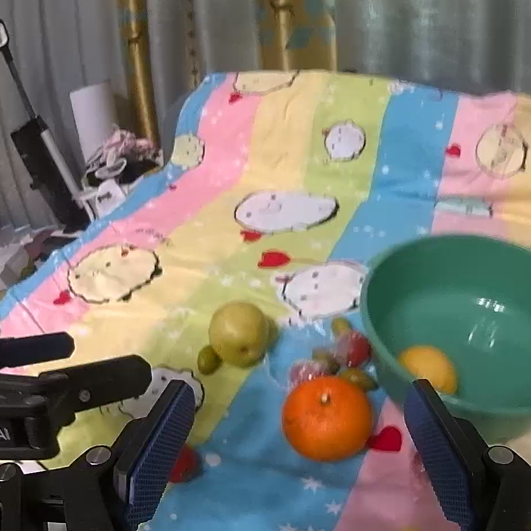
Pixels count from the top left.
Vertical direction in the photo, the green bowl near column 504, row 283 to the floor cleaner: up.
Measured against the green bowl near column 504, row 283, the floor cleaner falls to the left in the image.
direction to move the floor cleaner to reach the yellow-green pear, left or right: right
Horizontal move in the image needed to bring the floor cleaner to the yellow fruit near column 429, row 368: right.
